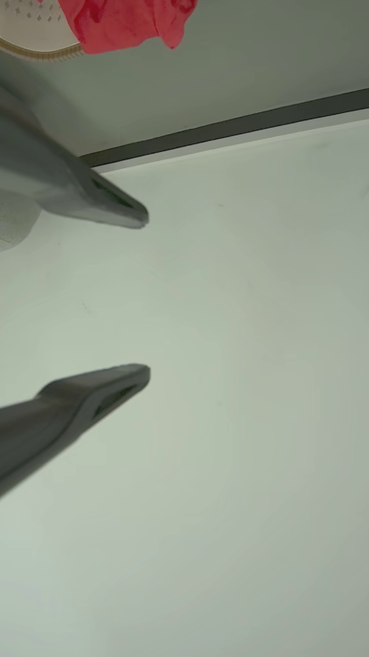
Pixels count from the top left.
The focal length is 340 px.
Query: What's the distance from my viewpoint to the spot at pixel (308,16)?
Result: 45.5 centimeters
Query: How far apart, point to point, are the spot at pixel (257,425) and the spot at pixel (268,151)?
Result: 55.1 centimeters
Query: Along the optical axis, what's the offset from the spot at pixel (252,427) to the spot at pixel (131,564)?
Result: 10.3 centimeters
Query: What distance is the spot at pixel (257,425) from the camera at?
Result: 67.2 centimeters
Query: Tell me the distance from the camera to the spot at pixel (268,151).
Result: 67.8 centimeters
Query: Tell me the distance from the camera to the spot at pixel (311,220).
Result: 63.9 centimeters
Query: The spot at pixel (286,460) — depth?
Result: 64.7 centimeters
